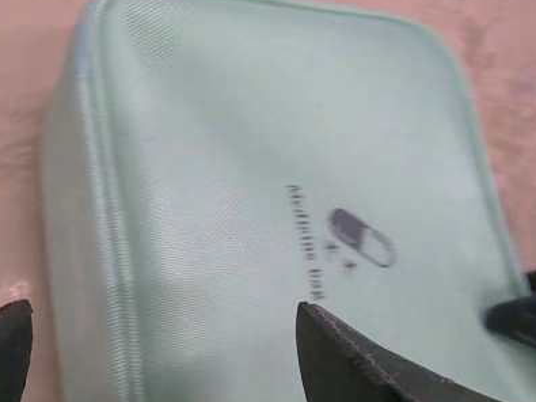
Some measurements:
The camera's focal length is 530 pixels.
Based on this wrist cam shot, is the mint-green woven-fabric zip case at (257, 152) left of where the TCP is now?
No
